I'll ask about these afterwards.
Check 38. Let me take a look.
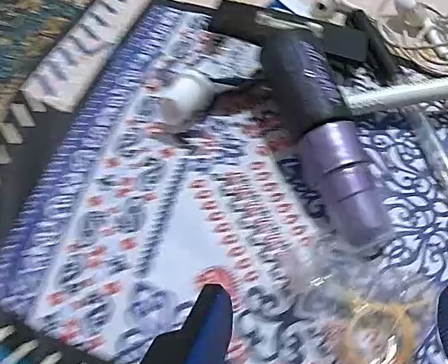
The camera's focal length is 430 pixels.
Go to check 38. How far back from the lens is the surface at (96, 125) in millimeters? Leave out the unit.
175
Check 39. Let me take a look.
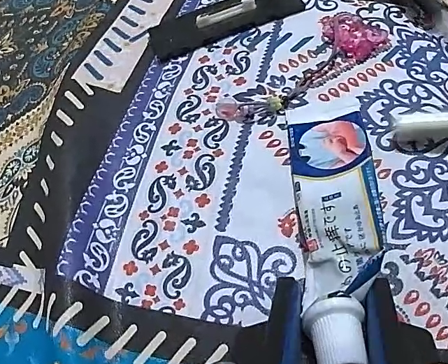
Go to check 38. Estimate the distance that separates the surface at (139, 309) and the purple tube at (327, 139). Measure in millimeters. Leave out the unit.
86
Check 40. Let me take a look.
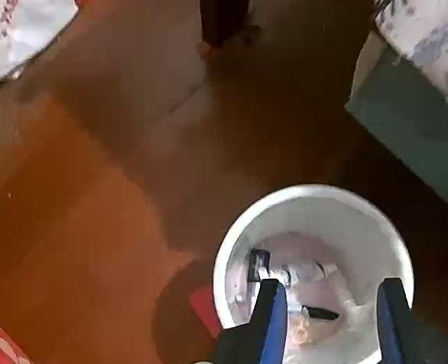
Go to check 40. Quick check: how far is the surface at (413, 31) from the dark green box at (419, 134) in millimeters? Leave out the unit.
338
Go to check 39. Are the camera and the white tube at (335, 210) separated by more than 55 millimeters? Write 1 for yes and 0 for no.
1
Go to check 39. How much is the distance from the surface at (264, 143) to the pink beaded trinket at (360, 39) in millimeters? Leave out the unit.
70
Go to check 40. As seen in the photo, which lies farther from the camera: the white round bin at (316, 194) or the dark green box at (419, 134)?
dark green box
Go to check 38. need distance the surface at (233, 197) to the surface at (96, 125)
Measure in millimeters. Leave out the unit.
67
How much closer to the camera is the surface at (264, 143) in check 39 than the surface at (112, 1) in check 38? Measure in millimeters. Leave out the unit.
60
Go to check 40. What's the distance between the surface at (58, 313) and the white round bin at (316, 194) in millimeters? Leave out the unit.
398
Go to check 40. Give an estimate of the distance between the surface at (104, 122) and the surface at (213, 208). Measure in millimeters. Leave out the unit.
211
